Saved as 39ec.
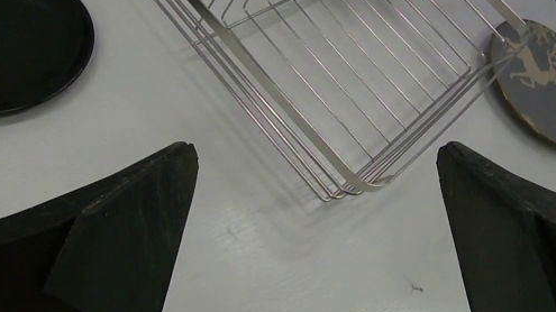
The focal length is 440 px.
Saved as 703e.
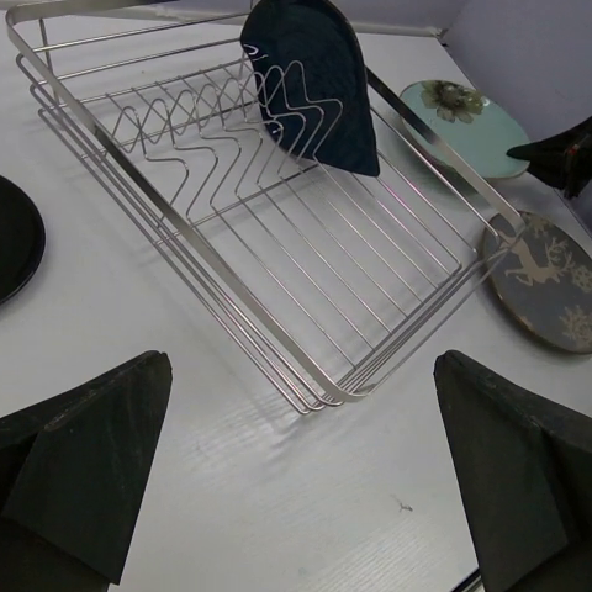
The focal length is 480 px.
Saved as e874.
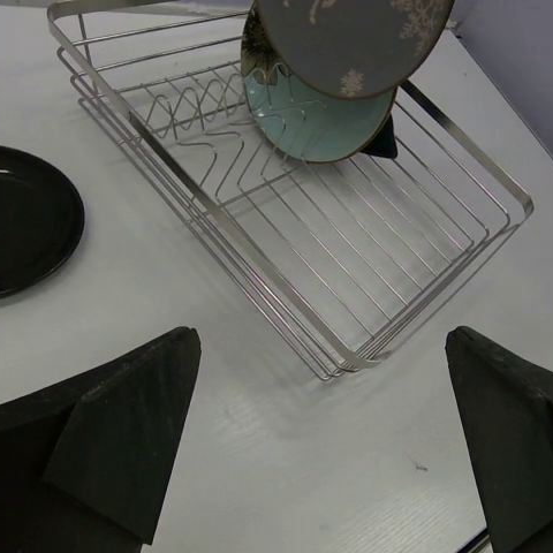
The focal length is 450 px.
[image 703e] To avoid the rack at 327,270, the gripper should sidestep left.
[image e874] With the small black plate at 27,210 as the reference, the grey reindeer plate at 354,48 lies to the right in the picture.
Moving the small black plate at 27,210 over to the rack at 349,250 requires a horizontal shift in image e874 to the right.
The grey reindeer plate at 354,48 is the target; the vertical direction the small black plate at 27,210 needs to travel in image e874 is up.
